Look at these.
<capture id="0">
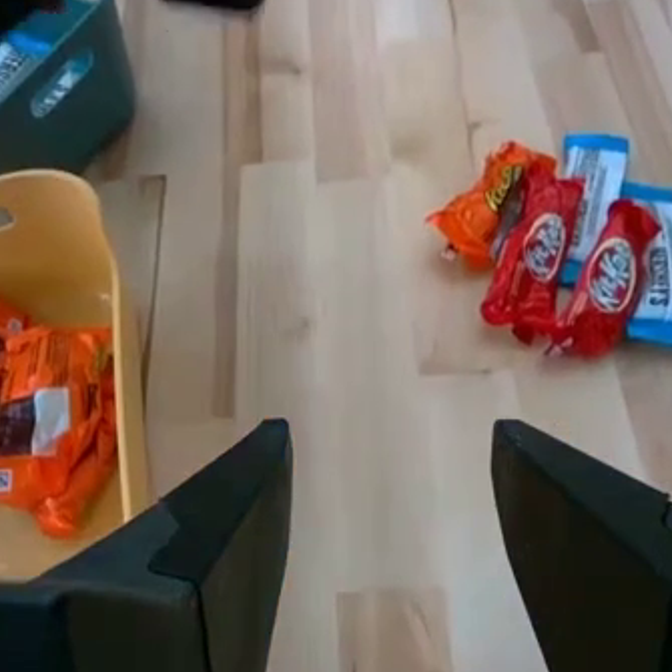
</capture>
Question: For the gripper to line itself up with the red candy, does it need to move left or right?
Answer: right

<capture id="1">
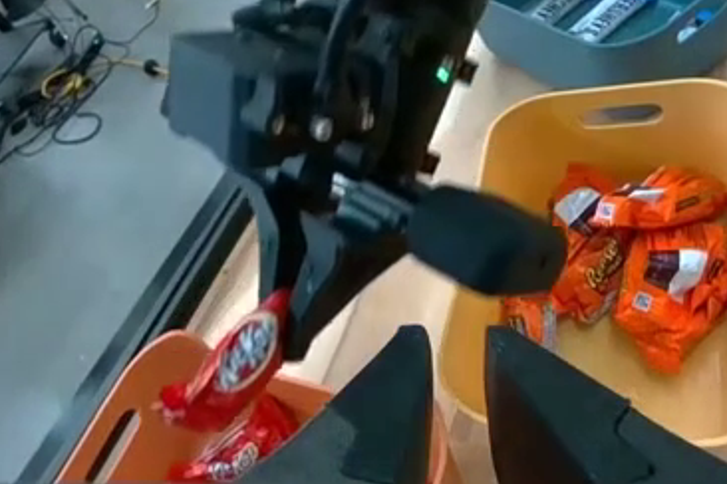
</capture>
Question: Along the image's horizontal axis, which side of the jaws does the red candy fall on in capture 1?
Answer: left

